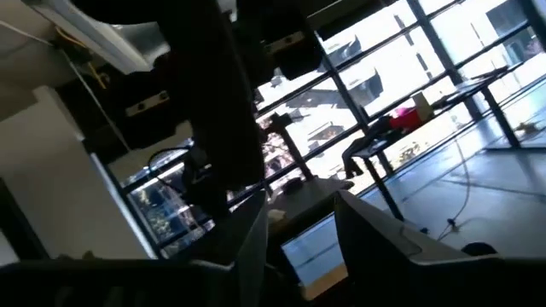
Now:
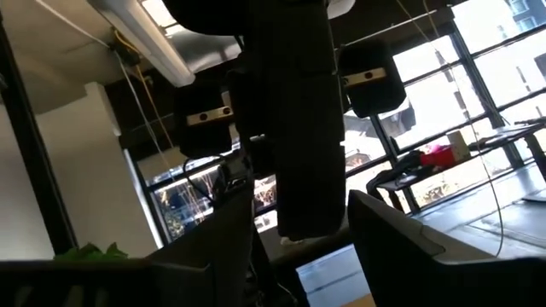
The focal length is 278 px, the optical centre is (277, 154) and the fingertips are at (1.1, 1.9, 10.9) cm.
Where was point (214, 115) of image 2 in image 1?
[152, 103]
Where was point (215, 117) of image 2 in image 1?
[153, 104]
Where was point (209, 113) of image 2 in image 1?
[146, 102]
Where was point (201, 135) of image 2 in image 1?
[143, 124]
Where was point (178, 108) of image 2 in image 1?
[115, 101]
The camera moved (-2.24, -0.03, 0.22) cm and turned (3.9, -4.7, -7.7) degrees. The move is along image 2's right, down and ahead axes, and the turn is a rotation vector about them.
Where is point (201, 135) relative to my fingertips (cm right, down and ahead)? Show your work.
Match in image 1: (143, 124)
Lens distortion: small
With the camera's turn undone = (143, 124) rotated by (-3.9, 4.7, 7.7) degrees = (175, 128)
Parallax in x = 175 - 201 = -26 px
Pixels from centre = 175 - 277 = -102 px
Depth = (focal length * move right - pixels from centre * move ahead) / parallax = (278 * (-2.24) - (-102) * 0.22) / (-26) = (-622.72 - (-22.44)) / (-26) = -600.28 / (-26) = 23.1 cm
Right of the camera = (x - centre x) * depth / focal length = (201 - 277) * 23.1 / 278 = -6.3 cm
Down from the camera = (y - centre y) * depth / focal length = (135 - 154) * 23.1 / 278 = -1.6 cm
From the fingertips = (right, down, depth) - fingertips = (-6.3, -1.6, 23.1) - (1.1, 1.9, 10.9) = (-7.4, -3.5, 12.2) cm
Between the fingers? no
